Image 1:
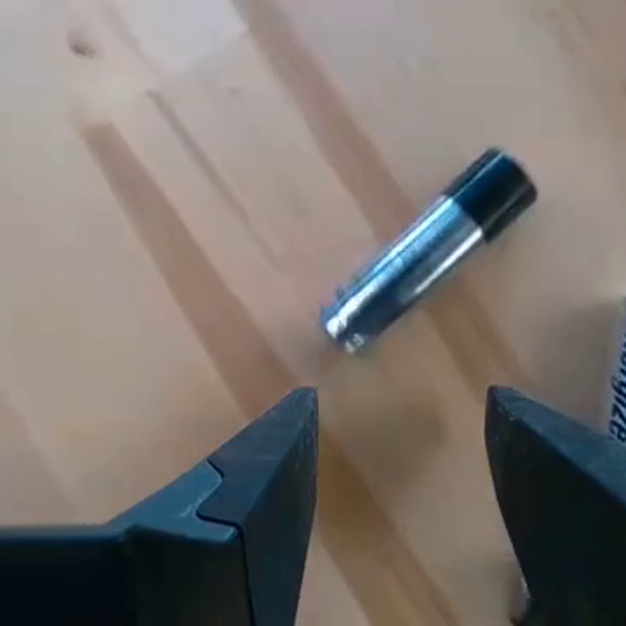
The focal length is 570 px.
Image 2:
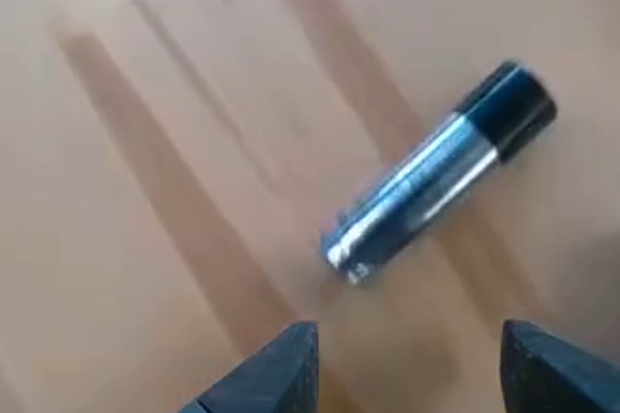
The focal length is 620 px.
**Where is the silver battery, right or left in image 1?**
Right.

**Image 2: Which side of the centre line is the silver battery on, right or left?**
Right.

